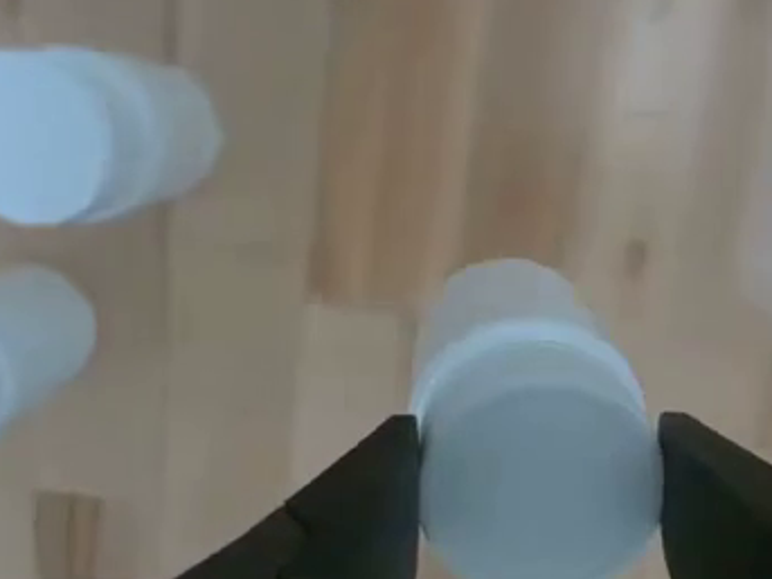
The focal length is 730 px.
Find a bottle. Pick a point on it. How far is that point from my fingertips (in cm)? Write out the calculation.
Where the fingertips would meet: pixel (539, 442), depth ≈ 10.9 cm
Bottle: pixel (532, 444), depth ≈ 9.9 cm
Ahead = object depth − fingertip depth = 9.9 − 10.9 = -1.0 cm
Right of the fingertips ≈ -0.2 cm
Down from the fingertips ≈ -0.1 cm
Total distance = √(ahead² + right² + down²) = √((-1.0)² + (-0.2)² + (-0.1)²) = 1.0 cm
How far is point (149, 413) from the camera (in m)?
0.243
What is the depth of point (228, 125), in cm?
21.8
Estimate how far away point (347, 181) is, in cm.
22.3
